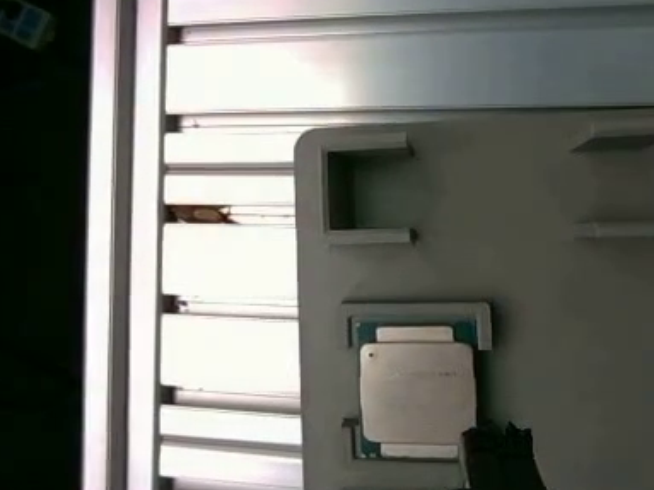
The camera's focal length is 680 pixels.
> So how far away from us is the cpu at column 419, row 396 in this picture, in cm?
~25.5cm
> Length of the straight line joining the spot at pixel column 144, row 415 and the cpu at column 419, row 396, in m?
~0.119m
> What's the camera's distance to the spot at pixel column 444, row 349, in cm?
~25.3cm
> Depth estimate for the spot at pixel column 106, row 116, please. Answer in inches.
~11.3in
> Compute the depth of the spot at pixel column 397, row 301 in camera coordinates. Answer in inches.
~10.5in
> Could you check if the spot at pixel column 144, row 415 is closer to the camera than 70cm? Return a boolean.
true
